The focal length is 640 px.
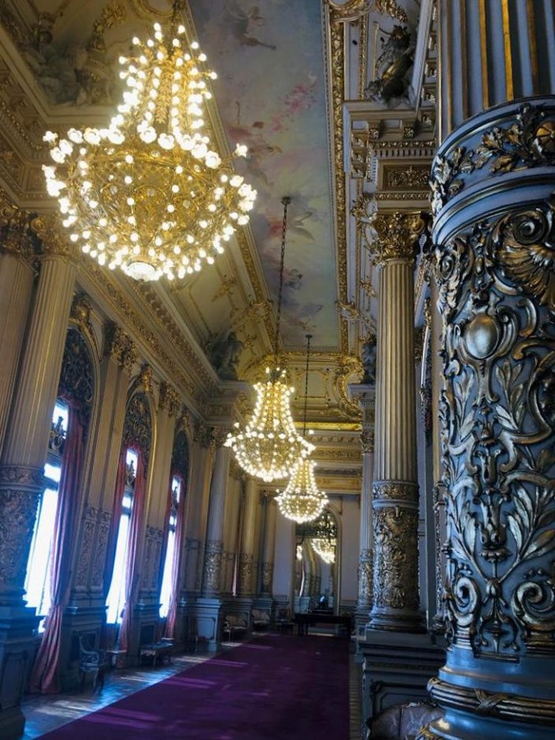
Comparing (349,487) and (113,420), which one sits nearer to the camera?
(113,420)

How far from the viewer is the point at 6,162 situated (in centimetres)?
718

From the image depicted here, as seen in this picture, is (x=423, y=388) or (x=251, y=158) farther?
(x=251, y=158)

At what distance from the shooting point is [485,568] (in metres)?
1.34

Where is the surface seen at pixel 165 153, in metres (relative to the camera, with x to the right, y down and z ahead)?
(-0.91, -1.76, 5.16)

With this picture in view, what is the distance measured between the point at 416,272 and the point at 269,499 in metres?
15.0

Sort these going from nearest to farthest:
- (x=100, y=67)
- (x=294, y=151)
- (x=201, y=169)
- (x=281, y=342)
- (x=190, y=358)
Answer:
(x=201, y=169)
(x=100, y=67)
(x=294, y=151)
(x=190, y=358)
(x=281, y=342)

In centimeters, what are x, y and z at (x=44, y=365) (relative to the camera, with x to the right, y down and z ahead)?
(-267, -5, 729)

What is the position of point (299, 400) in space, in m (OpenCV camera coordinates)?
(0.72, 0.99, 20.48)

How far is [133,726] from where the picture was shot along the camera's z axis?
6637 millimetres

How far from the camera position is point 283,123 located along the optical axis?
9.63 m

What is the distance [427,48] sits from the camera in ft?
18.2

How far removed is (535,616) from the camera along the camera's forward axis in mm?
1249

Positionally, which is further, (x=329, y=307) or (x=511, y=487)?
(x=329, y=307)

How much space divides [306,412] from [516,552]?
18995mm

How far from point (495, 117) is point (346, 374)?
58.1 feet

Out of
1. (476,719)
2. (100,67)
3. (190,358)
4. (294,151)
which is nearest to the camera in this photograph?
(476,719)

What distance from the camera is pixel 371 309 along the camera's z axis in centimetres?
1249

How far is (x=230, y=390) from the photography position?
16734 mm

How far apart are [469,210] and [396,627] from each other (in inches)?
189

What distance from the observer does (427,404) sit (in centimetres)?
790

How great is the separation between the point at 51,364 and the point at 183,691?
5.06 meters

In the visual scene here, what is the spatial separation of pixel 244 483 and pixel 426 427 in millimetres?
12991
